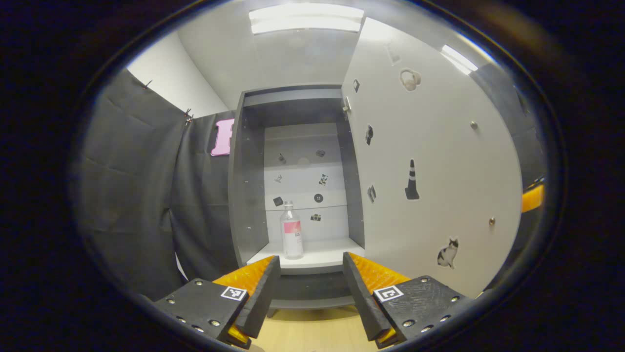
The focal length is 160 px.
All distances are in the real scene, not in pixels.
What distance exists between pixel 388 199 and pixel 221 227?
929 mm

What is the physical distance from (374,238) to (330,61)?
2.547 meters

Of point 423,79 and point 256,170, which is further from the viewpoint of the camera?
point 256,170

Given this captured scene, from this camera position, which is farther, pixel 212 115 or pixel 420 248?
pixel 212 115

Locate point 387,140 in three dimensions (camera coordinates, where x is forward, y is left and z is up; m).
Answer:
(0.244, -0.134, 0.074)

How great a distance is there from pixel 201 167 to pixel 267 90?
787 millimetres

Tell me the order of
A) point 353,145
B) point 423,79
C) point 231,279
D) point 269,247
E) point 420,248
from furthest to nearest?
point 269,247 → point 353,145 → point 420,248 → point 423,79 → point 231,279

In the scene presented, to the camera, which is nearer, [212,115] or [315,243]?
[315,243]

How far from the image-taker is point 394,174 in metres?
0.235

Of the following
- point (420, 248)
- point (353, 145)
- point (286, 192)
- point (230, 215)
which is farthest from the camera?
point (286, 192)

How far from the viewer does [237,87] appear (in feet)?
6.870

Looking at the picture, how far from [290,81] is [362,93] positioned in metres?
2.474

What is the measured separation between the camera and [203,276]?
0.701m

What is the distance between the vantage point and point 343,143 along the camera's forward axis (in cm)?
66.9

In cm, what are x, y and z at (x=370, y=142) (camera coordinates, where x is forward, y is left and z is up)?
(31.6, -13.0, 8.8)

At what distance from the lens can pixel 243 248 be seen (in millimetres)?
386

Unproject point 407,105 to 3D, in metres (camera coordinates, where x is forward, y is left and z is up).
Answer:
(0.167, -0.136, 0.116)

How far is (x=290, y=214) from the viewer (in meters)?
0.460

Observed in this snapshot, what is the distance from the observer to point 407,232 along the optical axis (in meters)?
0.191

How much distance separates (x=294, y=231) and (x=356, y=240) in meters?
0.267

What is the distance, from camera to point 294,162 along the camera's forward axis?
2.442 feet

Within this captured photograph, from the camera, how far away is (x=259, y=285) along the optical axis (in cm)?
8.2

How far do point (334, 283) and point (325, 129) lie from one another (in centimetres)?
84.1
